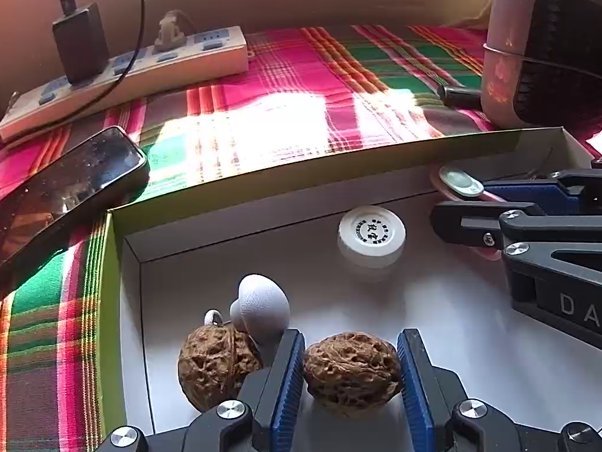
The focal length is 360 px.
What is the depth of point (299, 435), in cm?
10.9
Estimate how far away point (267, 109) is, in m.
0.23
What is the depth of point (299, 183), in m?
0.15
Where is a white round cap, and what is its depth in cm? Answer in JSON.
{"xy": [370, 240], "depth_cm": 13.9}
